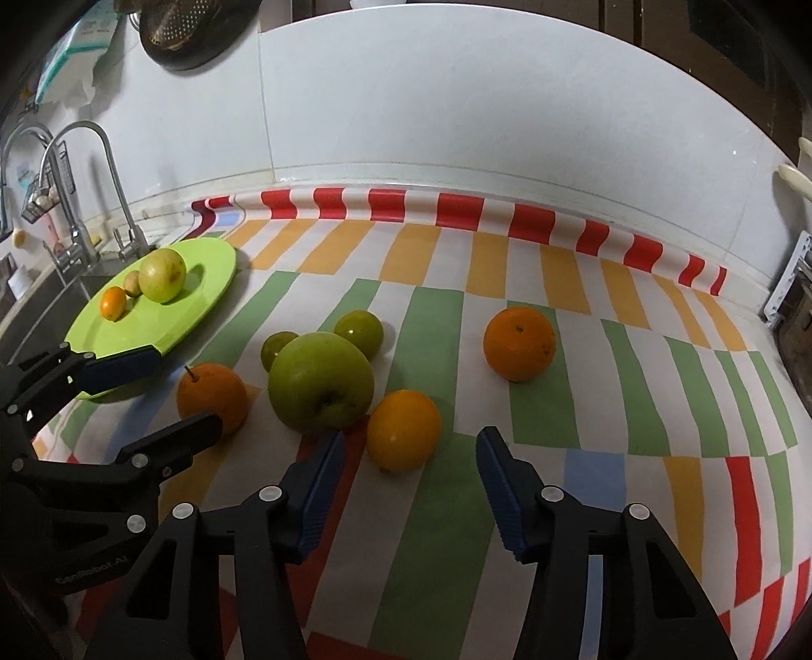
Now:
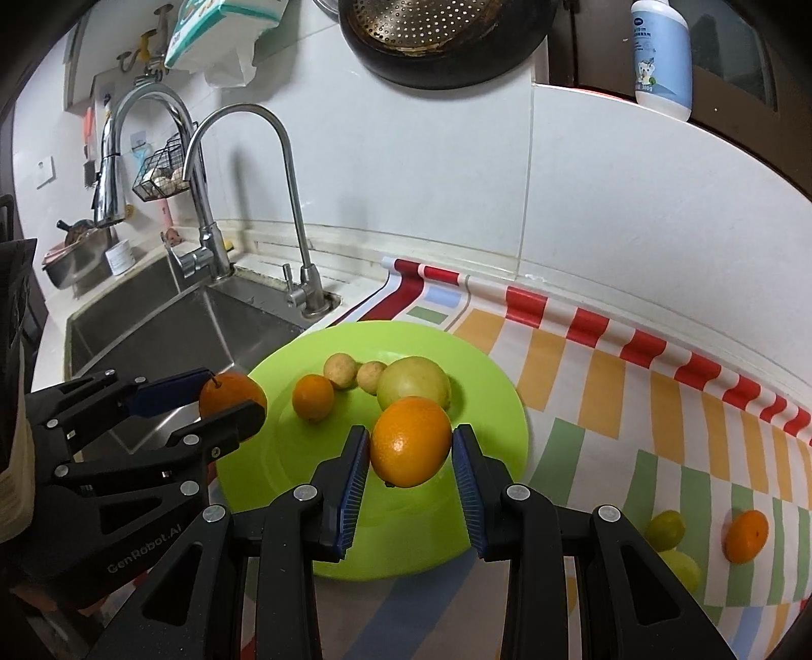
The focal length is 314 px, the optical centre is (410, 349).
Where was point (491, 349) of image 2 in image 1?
[246, 242]
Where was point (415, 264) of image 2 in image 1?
[203, 201]
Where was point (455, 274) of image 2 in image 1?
[228, 197]
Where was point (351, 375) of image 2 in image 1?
[138, 283]
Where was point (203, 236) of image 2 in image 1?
[73, 234]
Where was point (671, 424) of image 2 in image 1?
[413, 257]
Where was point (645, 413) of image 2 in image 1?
[379, 253]
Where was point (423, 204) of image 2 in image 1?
[205, 153]
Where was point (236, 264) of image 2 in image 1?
[101, 251]
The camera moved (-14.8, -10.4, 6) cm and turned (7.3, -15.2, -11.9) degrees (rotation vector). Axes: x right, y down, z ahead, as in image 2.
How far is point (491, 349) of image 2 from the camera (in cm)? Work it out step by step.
In image 1: (246, 242)
Lens distortion: too large to triangulate
Depth ≈ 28.9 cm
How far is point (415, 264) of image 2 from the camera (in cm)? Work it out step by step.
In image 1: (203, 201)
Lens distortion: too large to triangulate
Depth ≈ 35.2 cm
